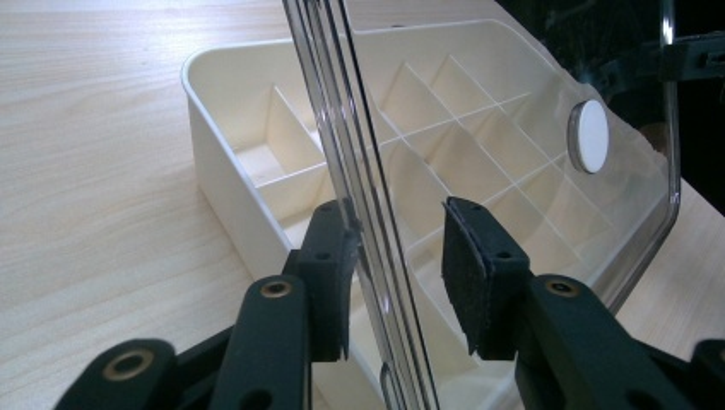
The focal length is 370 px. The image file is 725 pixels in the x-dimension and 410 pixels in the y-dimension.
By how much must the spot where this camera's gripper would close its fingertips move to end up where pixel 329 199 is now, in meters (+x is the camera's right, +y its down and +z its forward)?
(-0.030, -0.010, 0.113)

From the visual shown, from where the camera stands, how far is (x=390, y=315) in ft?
0.295

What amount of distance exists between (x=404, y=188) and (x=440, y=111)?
7.4 centimetres

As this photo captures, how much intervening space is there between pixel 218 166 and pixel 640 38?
0.273m

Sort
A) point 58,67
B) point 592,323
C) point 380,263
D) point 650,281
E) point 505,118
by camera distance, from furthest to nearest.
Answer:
point 650,281 → point 505,118 → point 58,67 → point 380,263 → point 592,323

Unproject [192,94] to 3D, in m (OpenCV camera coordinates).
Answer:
(-0.073, -0.047, 0.159)

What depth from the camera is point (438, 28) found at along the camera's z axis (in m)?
0.283

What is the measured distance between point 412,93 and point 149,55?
0.634 ft

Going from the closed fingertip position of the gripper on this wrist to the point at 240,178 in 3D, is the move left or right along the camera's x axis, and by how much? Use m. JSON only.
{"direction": "left", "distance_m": 0.058}

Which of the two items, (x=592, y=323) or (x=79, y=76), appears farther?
(x=79, y=76)

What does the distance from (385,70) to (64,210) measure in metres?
0.220

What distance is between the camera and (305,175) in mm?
197

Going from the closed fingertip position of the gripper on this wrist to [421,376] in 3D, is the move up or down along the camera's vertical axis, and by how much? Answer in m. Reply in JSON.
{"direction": "down", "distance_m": 0.036}

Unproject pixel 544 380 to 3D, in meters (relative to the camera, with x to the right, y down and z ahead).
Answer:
(0.033, 0.032, 0.066)

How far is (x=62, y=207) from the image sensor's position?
18.9 centimetres

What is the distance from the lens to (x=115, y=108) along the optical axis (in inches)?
9.03

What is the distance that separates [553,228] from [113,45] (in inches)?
12.81

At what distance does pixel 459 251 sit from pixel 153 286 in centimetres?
16.2

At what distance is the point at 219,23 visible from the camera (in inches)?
12.09

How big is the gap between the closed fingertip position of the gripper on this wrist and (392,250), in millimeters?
22

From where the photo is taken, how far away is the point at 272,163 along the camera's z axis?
24.7cm

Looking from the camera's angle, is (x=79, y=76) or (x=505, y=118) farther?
(x=505, y=118)

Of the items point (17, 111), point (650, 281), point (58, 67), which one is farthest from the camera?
point (650, 281)

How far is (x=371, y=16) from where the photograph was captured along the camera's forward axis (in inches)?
16.20

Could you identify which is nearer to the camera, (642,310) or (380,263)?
(380,263)

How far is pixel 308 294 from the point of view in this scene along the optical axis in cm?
7.2

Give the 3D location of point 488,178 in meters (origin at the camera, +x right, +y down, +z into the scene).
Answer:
(0.090, -0.018, 0.261)
